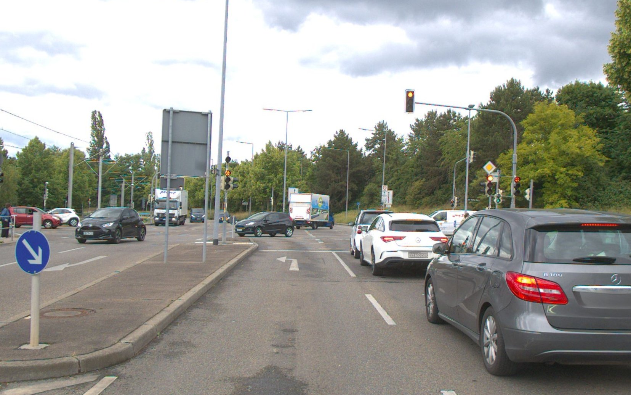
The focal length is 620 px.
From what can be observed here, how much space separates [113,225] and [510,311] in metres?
22.9

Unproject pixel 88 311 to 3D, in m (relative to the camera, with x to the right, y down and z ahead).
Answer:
(-2.98, 1.43, 8.05)

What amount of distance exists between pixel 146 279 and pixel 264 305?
3.27 m

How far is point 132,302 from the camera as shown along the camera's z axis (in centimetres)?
880

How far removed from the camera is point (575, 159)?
228 ft

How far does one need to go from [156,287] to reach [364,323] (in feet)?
13.2

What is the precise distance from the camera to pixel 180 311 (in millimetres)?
8421

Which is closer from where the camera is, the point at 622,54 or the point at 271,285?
the point at 271,285

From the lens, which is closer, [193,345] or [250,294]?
[193,345]

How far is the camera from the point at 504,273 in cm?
557

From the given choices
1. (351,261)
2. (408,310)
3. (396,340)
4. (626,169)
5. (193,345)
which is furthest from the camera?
(626,169)

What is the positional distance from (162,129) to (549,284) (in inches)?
460

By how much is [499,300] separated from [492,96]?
73.9 m

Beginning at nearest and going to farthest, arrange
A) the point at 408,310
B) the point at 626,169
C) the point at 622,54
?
1. the point at 408,310
2. the point at 622,54
3. the point at 626,169

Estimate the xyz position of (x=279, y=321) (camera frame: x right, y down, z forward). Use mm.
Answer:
(-496, 1625, 8463)

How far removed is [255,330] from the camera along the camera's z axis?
25.1 feet

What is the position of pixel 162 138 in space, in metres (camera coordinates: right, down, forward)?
(-3.84, -1.40, 15.42)

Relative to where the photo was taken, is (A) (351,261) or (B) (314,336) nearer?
(B) (314,336)

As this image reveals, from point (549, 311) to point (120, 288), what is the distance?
7391mm

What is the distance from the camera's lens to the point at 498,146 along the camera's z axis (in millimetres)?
71284

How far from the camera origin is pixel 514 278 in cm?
545

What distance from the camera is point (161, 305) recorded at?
8.58 meters

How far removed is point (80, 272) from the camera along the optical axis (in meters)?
14.3
